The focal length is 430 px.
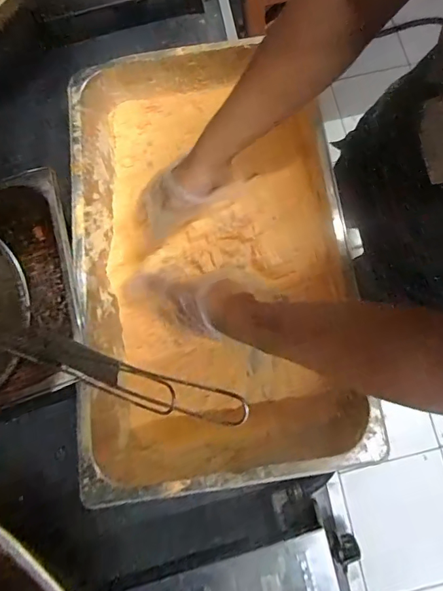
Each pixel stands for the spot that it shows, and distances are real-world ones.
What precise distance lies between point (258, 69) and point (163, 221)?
0.216 m

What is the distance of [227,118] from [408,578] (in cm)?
147.0

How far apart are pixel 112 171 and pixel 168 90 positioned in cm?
15.0

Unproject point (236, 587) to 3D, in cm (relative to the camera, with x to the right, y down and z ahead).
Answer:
(2.4, 28.3, 55.3)

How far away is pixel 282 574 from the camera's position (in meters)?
0.549

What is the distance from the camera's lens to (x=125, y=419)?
62.7cm

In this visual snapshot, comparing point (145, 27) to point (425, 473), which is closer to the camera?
point (145, 27)

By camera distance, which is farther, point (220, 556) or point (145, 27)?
point (145, 27)

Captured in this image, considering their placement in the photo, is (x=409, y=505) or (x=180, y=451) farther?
(x=409, y=505)

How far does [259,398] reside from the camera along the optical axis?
61.3 cm

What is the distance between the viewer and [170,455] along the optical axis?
59.1cm

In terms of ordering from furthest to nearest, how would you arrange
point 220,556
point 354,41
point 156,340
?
1. point 156,340
2. point 220,556
3. point 354,41

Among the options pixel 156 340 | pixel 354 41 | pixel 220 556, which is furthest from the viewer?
pixel 156 340

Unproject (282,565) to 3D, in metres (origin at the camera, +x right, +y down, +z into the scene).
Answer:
(0.073, 0.266, 0.550)

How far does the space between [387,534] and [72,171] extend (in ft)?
4.609

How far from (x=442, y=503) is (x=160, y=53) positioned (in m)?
1.521

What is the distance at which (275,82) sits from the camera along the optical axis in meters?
0.387

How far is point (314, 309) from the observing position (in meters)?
0.450

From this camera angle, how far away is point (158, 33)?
65.7 centimetres

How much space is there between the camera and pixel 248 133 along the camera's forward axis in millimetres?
447

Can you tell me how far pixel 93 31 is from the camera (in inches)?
25.21

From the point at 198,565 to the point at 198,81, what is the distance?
60.0 centimetres

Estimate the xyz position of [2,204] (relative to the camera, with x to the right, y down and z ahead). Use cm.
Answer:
(-30.8, -14.4, 63.6)
